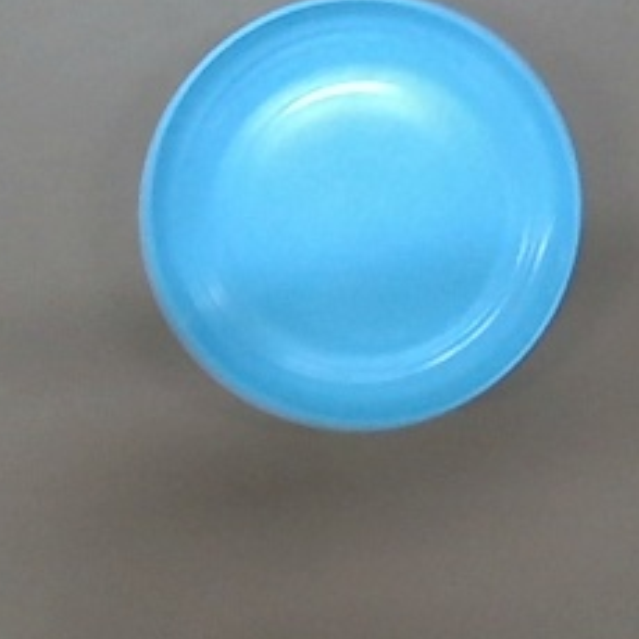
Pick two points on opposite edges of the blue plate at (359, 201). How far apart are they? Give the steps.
Actual size ≈ 19.6 cm
Opposite edges: (143, 211), (579, 211)
Apparent size = 579 - 143 = 436 px
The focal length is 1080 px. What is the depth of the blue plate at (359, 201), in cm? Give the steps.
Depth = focal length * actual size / apparent size = 1080 * 19.6 / 436 = 48.6 cm
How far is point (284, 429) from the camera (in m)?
0.529
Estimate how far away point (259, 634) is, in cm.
55.2
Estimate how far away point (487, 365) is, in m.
0.506
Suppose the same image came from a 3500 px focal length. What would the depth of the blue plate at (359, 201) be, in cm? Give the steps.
Depth = focal length * actual size / apparent size = 3500 * 19.6 / 436 = 157.3 cm
